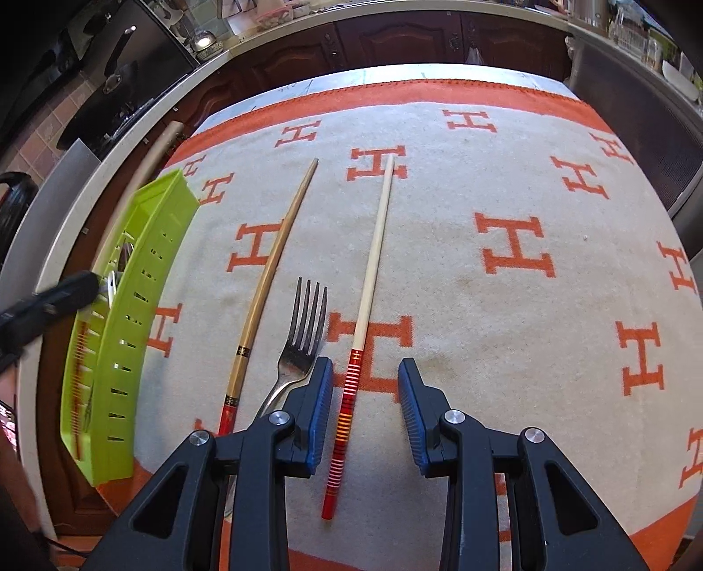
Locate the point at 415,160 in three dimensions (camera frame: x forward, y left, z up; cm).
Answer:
(18.7, -4.0, 11.0)

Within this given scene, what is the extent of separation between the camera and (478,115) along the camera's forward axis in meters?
0.203

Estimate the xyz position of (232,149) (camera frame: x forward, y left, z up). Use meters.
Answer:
(0.268, 0.164, 0.189)

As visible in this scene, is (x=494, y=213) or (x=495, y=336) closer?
(x=495, y=336)

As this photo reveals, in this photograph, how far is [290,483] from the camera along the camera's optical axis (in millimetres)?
116

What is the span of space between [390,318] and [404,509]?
10.1cm

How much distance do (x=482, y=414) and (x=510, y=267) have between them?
0.083m

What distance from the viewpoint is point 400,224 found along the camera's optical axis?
165 mm

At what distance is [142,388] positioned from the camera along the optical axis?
6.33 inches

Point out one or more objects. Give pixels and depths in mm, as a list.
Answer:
- brown chopstick (269, 272): 167 mm
- steel fork (303, 333): 148 mm

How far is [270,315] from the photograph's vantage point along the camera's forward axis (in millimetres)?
159

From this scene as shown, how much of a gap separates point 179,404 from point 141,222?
246mm

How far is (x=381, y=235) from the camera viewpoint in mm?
162

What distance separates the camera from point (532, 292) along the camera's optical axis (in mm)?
130

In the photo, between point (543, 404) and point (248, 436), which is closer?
point (248, 436)

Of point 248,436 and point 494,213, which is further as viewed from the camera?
point 494,213

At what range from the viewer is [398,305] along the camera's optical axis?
0.472ft

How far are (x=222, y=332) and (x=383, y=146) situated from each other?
0.635 ft
